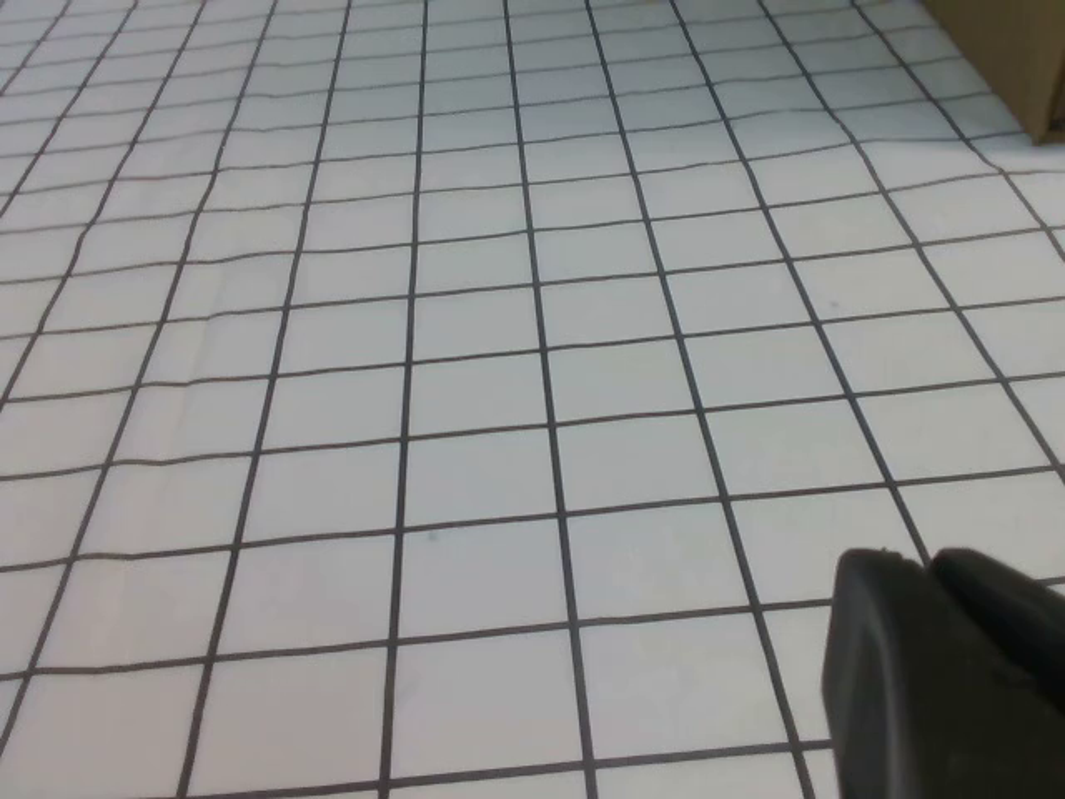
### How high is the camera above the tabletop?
about 22.7 centimetres

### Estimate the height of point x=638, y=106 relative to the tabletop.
about 0.0 centimetres

